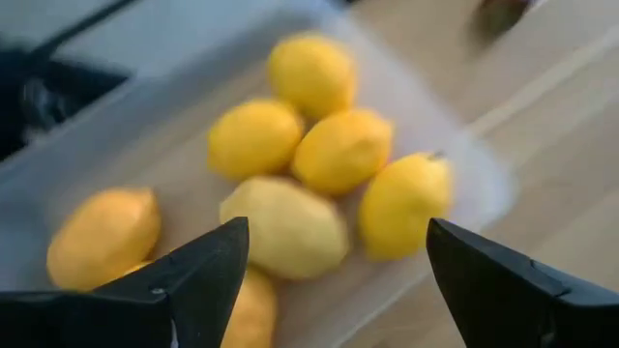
If this image had been mistakenly mirrored left-to-right, on which side of the yellow lemon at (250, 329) would the pale yellow lemon-like fruit at (344, 146) appear, left or right?
left

Imagine showing someone this image flipped left-to-right; which object would they see farther right, the pale yellow lemon-like fruit at (344, 146) or the yellow lemon?
the yellow lemon

If pixels are streamed from the bottom row upward, does the yellow lemon arrive after the brighter yellow fruit at (254, 135)?
no

